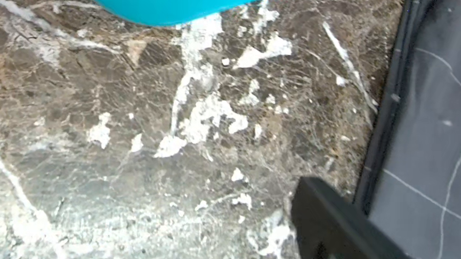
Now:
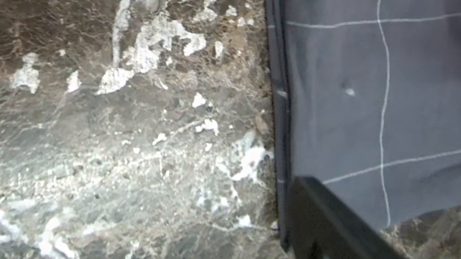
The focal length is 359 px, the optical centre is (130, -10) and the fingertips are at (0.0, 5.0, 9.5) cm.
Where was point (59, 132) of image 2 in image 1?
[119, 186]
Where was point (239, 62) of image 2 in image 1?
[274, 145]
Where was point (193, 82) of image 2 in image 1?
[234, 158]
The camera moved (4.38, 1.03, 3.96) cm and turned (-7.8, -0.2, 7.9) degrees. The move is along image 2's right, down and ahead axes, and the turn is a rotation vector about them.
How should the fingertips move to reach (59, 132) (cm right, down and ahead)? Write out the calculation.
Same point in image 1: (119, 186)
Lens distortion: small
Without the rotation = (119, 186) rotated by (7.8, 0.2, -7.9) degrees = (143, 126)
Parallax in x = 143 - 59 = 84 px
Pixels from centre = 143 - 130 = 13 px
Depth = (focal length * move right - pixels from centre * move ahead) / parallax = (359 * 4.38 - 13 * 3.96) / 84 = (1572.42 - 51.48) / 84 = 1520.94 / 84 = 18.1 cm
Right of the camera ≈ -3.6 cm
Down from the camera ≈ 6.7 cm
From the fingertips = (right, down, depth) - fingertips = (-3.6, 6.7, 18.1) - (0.0, 5.0, 9.5) = (-3.6, 1.7, 8.6) cm
If I closed now, would that point be between the fingertips? no
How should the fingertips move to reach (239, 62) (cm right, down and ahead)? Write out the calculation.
Same point in image 1: (274, 145)
Lens distortion: small
Without the rotation = (274, 145) rotated by (7.8, 0.2, -7.9) degrees = (285, 70)
Parallax in x = 285 - 239 = 46 px
Pixels from centre = 285 - 130 = 155 px
Depth = (focal length * move right - pixels from centre * move ahead) / parallax = (359 * 4.38 - 155 * 3.96) / 46 = (1572.42 - 613.8) / 46 = 958.62 / 46 = 20.8 cm
Right of the camera ≈ 6.4 cm
Down from the camera ≈ 3.9 cm
From the fingertips = (right, down, depth) - fingertips = (6.4, 3.9, 20.8) - (0.0, 5.0, 9.5) = (6.4, -1.1, 11.3) cm
If I closed now, would that point be between the fingertips? no
